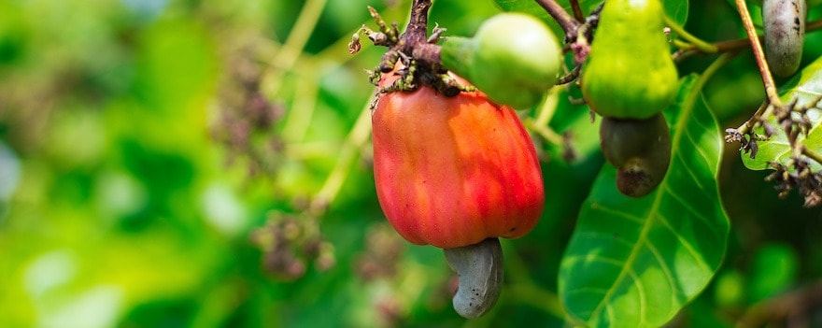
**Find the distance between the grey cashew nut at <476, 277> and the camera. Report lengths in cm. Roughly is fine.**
47cm.

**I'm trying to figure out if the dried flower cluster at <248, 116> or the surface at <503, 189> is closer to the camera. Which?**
The surface at <503, 189>.

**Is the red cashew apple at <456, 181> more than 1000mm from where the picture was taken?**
No.

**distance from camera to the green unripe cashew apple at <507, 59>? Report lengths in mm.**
401mm.

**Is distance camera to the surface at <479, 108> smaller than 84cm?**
Yes.

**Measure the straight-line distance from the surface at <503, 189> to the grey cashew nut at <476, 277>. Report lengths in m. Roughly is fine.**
0.03m.

